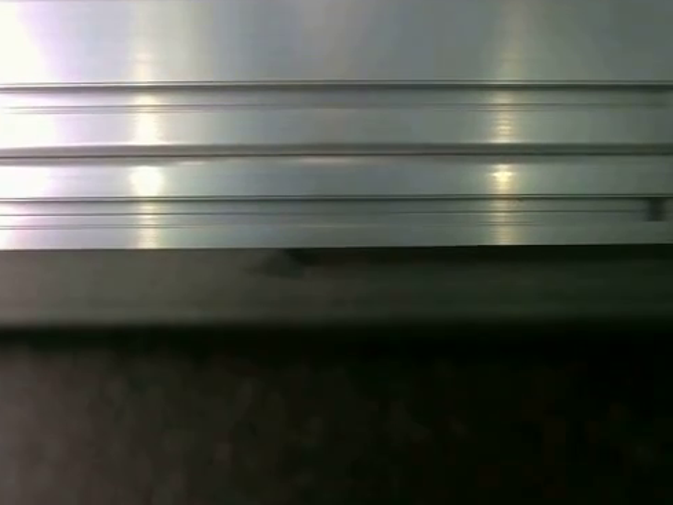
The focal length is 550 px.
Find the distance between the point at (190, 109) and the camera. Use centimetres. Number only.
18.8

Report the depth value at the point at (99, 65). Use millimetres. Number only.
181

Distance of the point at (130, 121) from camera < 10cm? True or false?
false

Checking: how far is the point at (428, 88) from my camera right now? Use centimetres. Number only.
19.2

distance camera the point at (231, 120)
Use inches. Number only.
7.5

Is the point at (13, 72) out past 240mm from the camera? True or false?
false

